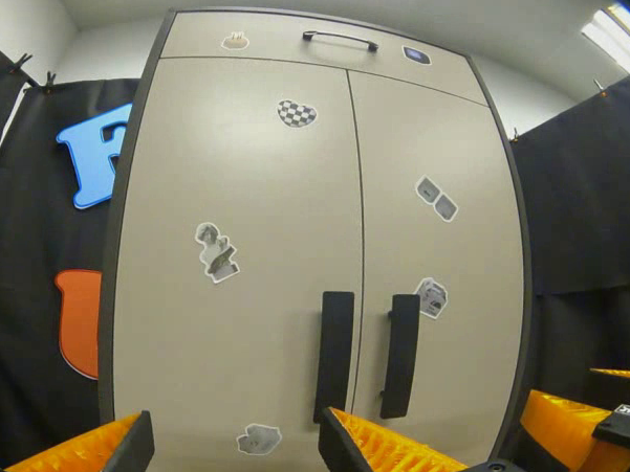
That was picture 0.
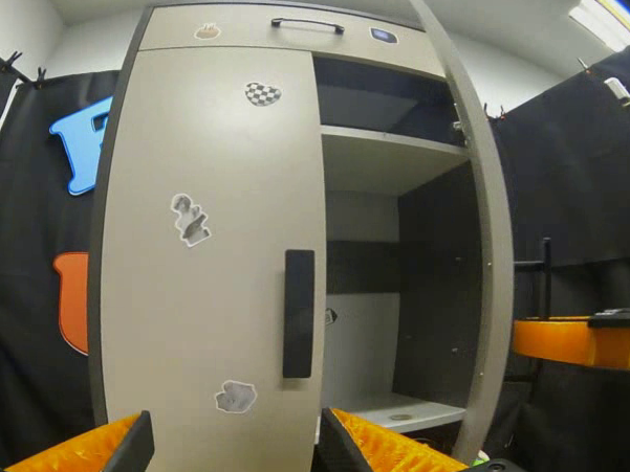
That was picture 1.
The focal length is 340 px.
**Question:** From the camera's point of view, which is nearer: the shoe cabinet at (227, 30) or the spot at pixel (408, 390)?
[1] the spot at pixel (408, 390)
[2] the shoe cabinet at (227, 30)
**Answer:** 2

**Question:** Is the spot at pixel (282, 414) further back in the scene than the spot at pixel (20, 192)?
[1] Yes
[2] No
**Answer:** 2

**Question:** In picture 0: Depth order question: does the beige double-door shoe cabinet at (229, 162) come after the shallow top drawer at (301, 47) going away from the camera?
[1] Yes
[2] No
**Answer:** 2

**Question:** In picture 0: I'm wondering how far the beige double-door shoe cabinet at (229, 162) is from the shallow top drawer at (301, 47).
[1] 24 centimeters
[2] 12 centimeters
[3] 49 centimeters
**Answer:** 1

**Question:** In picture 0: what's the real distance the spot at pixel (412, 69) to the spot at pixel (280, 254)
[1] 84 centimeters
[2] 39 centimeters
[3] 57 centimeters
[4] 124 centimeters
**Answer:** 2

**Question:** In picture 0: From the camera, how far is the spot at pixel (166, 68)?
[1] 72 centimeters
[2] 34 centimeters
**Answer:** 2

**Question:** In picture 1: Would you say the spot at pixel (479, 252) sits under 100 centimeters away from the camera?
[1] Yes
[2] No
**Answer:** 1

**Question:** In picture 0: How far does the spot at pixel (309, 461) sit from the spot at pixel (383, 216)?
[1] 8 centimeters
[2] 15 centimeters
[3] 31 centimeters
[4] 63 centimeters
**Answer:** 3

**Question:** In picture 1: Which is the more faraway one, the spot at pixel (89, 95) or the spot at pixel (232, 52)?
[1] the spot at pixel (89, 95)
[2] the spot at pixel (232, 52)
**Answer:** 1

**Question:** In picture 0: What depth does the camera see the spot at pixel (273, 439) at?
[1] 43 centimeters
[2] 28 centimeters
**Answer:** 2

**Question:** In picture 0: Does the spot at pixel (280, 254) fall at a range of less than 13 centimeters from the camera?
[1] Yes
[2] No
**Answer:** 2

